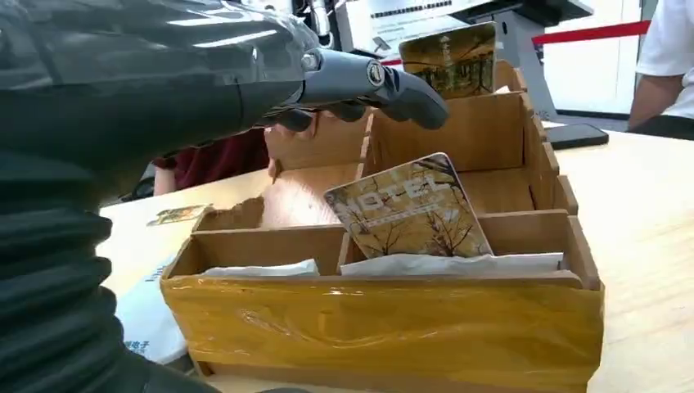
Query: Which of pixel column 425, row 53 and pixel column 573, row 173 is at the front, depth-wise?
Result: pixel column 425, row 53
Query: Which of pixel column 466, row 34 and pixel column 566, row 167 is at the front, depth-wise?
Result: pixel column 466, row 34
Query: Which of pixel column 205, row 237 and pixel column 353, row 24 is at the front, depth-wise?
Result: pixel column 205, row 237
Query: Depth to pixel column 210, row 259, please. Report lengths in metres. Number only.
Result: 0.191
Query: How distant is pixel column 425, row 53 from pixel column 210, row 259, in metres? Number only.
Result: 0.171
